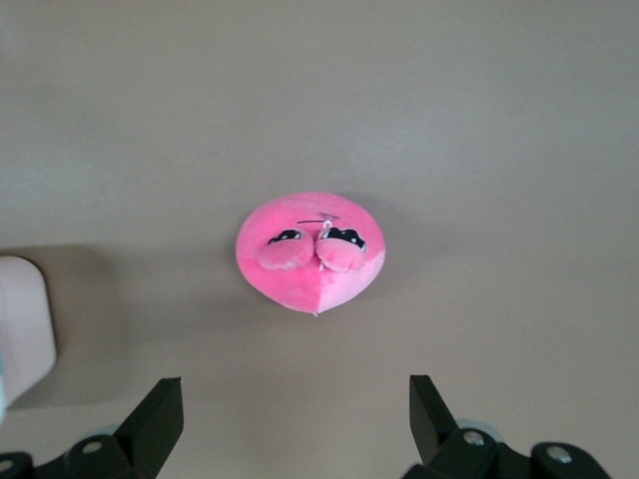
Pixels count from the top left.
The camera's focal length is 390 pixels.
Does the toy measure less than 400 mm from side to side? (Y/N)
Y.

Estimate the camera's range to the box.
Maybe 520 mm.

Quick one: depth of the toy?
About 399 mm from the camera.

